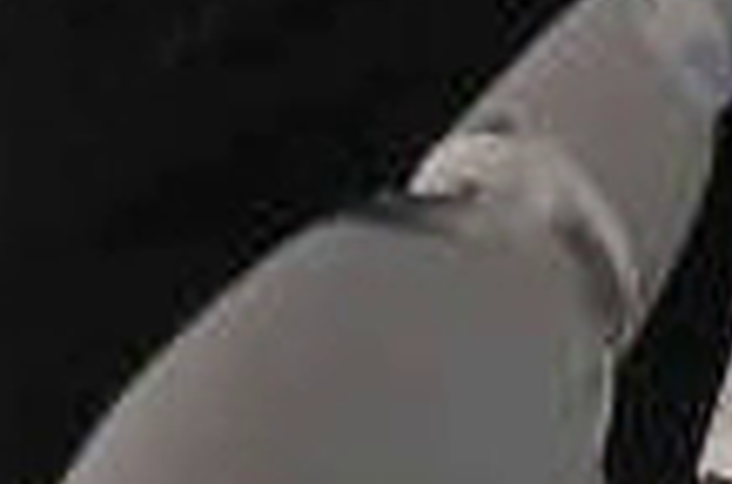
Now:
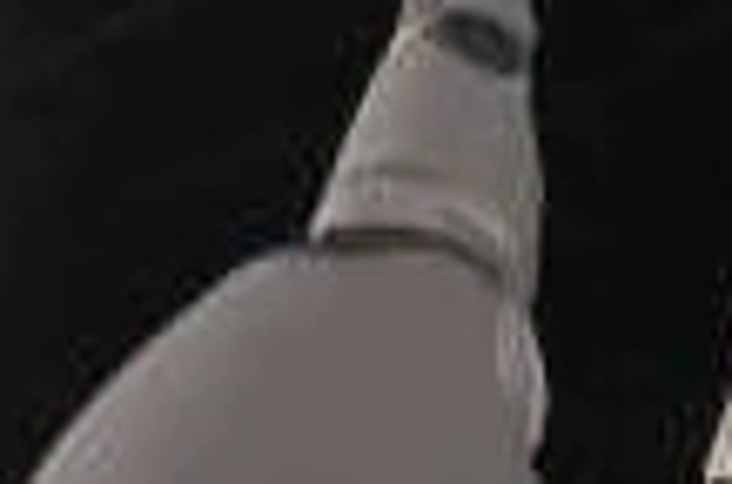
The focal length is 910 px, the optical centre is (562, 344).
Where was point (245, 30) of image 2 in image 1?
out of view
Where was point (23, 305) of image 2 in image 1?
out of view
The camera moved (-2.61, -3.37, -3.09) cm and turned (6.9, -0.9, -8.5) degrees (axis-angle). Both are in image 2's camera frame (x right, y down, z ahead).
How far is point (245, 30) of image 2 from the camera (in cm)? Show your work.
Match in image 1: out of view, so can't triangulate
Depth by eye ~ 110.1 cm
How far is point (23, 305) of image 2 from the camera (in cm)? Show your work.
Match in image 1: out of view, so can't triangulate
Depth by eye ~ 110.8 cm
